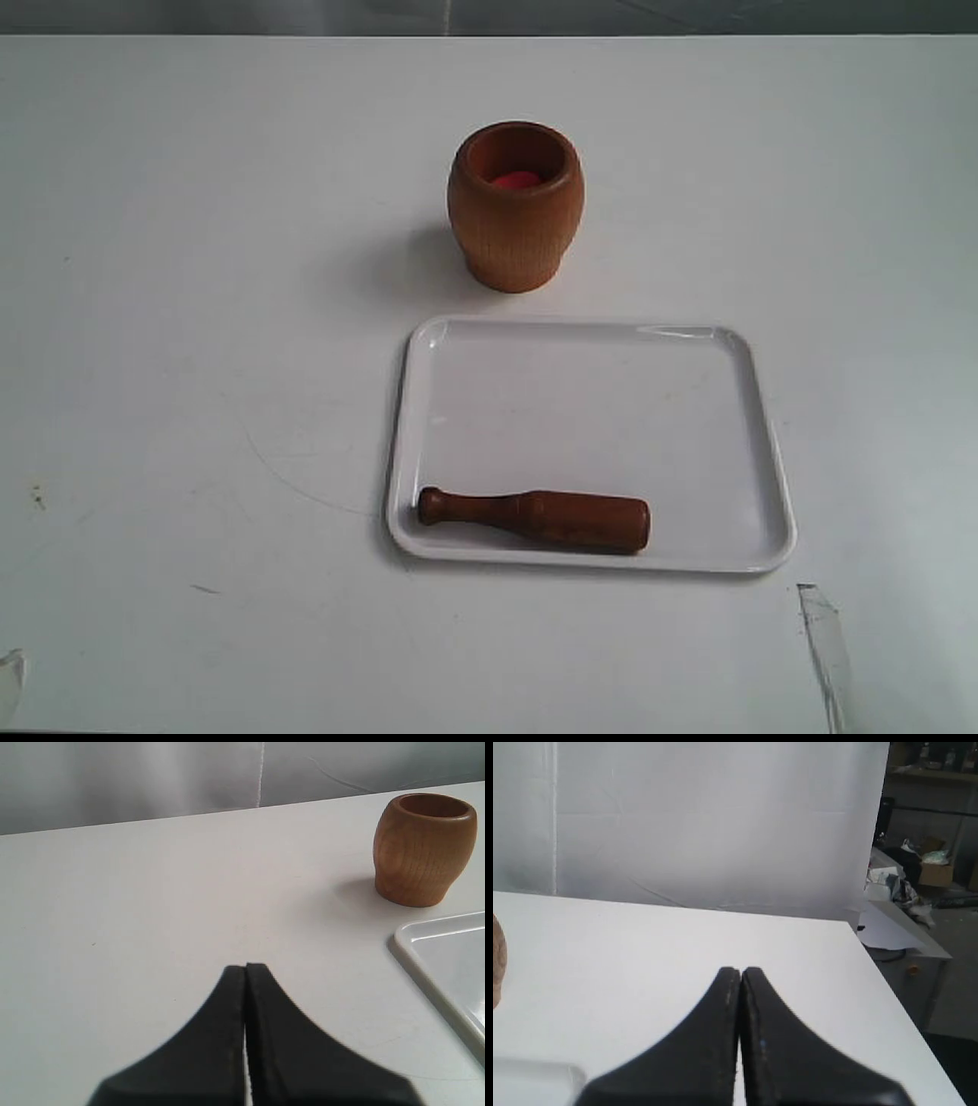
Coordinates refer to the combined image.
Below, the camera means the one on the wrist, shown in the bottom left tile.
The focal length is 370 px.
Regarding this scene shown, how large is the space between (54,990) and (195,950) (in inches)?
5.69

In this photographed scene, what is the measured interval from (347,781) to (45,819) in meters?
0.560

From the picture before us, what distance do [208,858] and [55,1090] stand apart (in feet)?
1.074

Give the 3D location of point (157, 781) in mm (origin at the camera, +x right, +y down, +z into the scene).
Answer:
(-141, -213, 638)

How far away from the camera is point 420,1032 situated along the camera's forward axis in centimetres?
29.0

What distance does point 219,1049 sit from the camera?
0.069 metres

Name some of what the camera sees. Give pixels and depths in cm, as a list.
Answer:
- mortar (424, 848): 35.3 cm

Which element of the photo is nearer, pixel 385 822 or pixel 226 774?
pixel 385 822

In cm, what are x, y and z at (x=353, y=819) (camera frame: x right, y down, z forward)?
(17.8, -13.9, 59.4)

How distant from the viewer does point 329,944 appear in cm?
37.4

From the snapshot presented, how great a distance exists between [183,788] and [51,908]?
0.308 meters

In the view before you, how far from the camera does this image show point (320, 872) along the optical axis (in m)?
0.477

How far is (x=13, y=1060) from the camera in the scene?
33.2 centimetres

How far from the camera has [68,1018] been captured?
0.352m

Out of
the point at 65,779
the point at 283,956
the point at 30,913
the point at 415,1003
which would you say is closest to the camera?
the point at 415,1003

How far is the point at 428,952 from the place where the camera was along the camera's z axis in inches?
13.72

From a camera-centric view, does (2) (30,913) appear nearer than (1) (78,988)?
No

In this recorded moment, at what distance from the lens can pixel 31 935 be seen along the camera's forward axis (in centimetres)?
43.7
